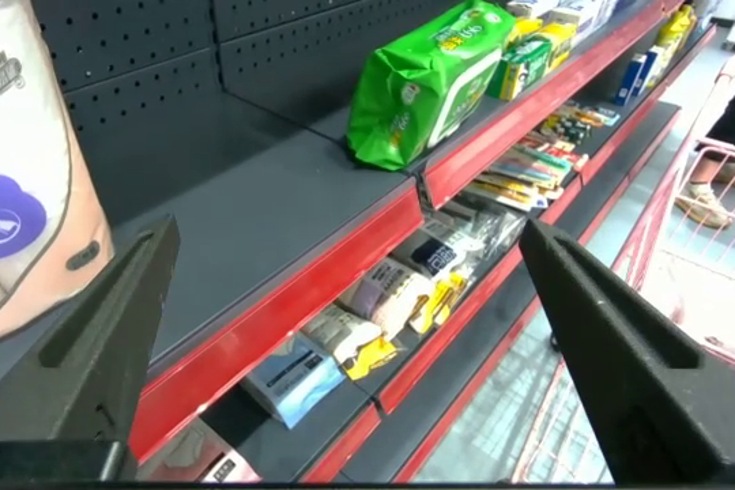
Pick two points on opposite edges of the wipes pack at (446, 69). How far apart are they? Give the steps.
Real size ≈ 20.9 cm
Edges: (348, 137), (514, 23)
Size in pixels = sqrt((514 - 348)^2 + (137 - 23)^2) = 201 px
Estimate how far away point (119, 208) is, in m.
0.402
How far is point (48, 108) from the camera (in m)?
0.252
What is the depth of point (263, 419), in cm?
69.7
